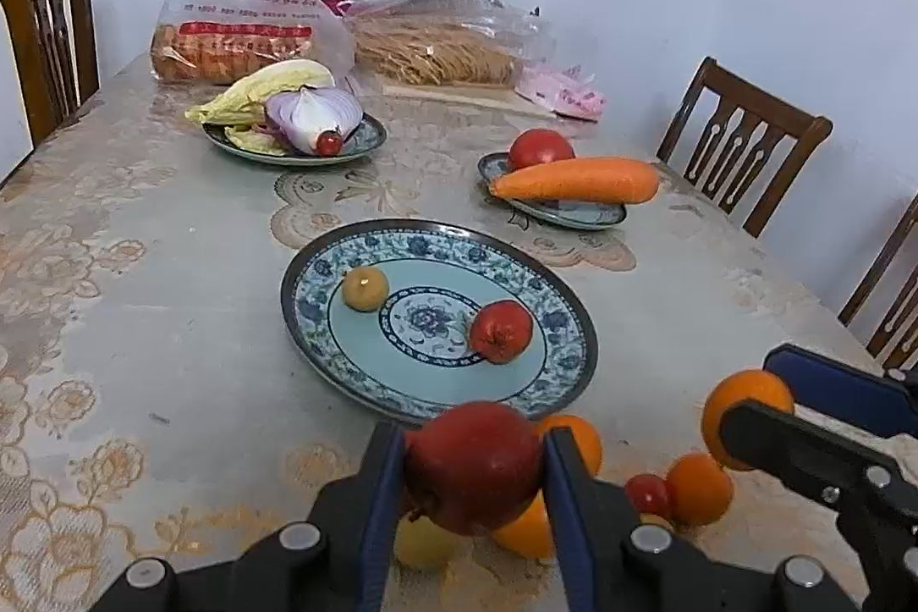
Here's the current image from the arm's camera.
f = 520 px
Which way the small red fruit at [501, 331] moves to reach the blue patterned plate at [338, 355], left or right in the image: left.
Along the camera's depth axis, the red apple relative to the small yellow fruit at [365, 289] is closer.
Pushing the red apple to the small red fruit at [501, 331] moves it, in depth from the camera, farther
In image terms, the vertical direction the red apple must move to reach the small yellow fruit at [365, 289] is up.
The displacement taking the blue patterned plate at [338, 355] to the red apple at [475, 466], expressed in the camera's left/right, up/down and forward/back, is 6.4 centimetres right, 1.0 centimetres down and 14.2 centimetres back.
Toward the small red fruit at [501, 331], the red apple must move in the image in this vertical direction: up.
